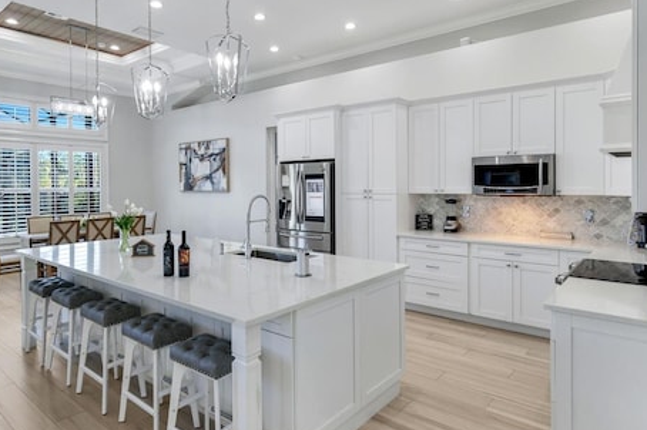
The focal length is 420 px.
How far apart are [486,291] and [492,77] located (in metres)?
2.23

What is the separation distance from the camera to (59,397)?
2.72m

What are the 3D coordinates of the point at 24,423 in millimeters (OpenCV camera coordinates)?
(-1781, 1242, 2412)

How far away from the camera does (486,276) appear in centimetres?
431

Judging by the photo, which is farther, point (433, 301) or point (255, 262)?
point (433, 301)

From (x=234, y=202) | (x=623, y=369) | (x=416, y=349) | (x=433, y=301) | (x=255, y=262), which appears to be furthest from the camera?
(x=234, y=202)

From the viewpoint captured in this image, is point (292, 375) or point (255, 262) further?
point (255, 262)

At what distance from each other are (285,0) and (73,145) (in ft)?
16.6

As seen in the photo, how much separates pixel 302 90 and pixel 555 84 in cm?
308

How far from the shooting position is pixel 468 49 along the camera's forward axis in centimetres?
477

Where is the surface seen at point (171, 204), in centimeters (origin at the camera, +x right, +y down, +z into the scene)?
(-297, -21, 798)

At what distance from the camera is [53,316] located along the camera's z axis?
3.43 metres

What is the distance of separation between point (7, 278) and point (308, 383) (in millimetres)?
5968

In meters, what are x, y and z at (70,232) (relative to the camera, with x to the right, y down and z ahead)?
(-3.15, 0.22, 4.98)

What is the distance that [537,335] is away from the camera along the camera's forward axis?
4.17 meters

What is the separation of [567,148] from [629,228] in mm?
896

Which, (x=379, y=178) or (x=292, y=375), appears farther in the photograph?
(x=379, y=178)

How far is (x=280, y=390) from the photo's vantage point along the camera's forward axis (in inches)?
83.6

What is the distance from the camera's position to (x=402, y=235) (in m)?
4.76

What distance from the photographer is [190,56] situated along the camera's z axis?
6.35m

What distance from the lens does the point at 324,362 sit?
2269 millimetres

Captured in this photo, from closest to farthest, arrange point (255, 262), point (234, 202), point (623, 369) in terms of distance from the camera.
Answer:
point (623, 369) → point (255, 262) → point (234, 202)

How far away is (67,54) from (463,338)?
6539mm
